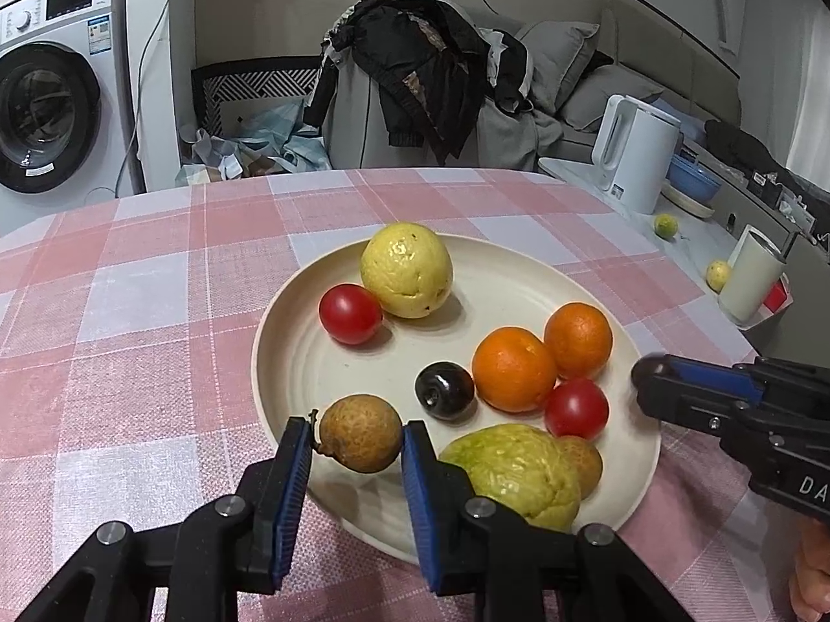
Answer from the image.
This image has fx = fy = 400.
- A caption banner slides in from one edge of the photo. From which edge, bottom or top, must it come to cover the pale yellow fruit at [406, 268] before the brown longan?
= top
- Suppose a depth sensor read the pale yellow fruit at [406, 268] as exactly as far away as the wrinkled green-yellow fruit at [510, 476], and the reading for the wrinkled green-yellow fruit at [510, 476] was accurate. Was the reading for the pale yellow fruit at [406, 268] too high or too low?
= too low
- Sliding the wrinkled green-yellow fruit at [510, 476] straight sideways in the image until it meets the brown longan, which direction would it travel: left or right?
= left
